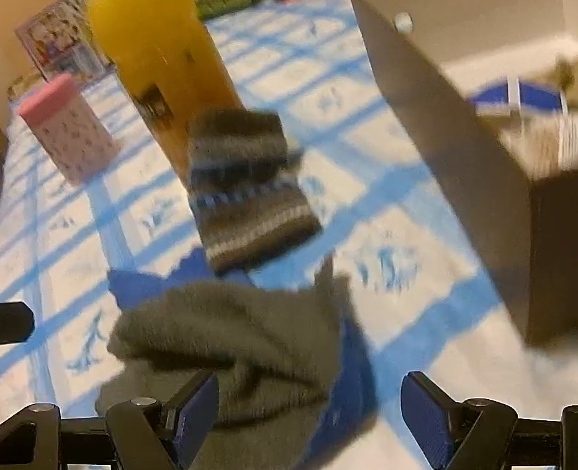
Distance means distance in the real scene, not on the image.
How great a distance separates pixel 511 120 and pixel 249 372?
28.5 cm

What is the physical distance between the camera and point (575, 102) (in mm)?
341

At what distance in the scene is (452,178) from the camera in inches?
11.04

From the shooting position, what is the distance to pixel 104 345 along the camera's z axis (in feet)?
1.16

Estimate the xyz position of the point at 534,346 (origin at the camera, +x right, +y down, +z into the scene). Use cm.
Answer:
(13.5, 6.0, 22.5)

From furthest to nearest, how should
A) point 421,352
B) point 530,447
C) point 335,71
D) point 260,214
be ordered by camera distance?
point 335,71 → point 260,214 → point 421,352 → point 530,447

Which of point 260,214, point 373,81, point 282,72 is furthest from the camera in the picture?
point 282,72

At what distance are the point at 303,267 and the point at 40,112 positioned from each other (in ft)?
1.39

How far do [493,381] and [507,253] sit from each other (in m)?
0.07

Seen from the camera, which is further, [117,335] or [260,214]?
[260,214]

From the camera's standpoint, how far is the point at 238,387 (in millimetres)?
255

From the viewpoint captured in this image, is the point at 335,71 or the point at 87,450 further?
the point at 335,71

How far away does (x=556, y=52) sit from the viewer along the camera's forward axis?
424 millimetres

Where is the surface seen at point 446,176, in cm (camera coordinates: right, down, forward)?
(10.5, -4.1, 30.1)

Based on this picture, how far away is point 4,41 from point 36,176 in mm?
1220

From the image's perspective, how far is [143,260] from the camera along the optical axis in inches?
16.26

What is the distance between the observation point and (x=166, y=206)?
46.6 centimetres

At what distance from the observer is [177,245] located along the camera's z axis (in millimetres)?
409

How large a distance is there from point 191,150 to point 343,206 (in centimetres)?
12.9

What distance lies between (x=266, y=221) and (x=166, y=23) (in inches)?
7.00

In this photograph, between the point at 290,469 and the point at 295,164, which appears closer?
the point at 290,469

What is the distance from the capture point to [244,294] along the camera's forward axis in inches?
11.32

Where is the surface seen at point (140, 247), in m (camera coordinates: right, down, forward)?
(-0.142, 0.010, 0.431)
